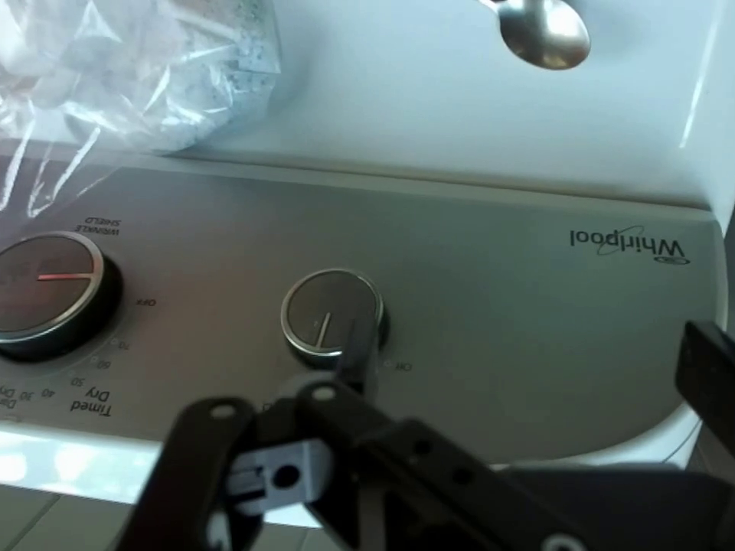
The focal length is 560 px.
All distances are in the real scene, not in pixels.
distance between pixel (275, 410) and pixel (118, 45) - 285 mm.
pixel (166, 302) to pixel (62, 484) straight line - 101 mm.
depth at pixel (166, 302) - 306 mm.
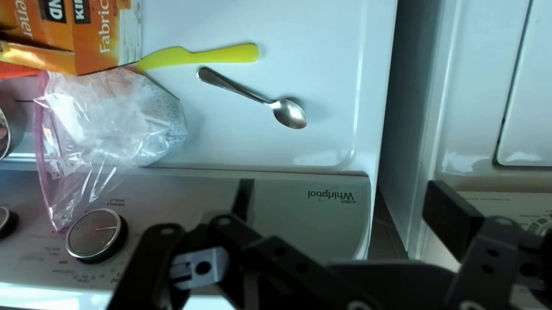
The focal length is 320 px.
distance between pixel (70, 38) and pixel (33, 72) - 163 mm.
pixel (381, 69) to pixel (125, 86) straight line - 346 mm.
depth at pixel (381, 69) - 410 mm.
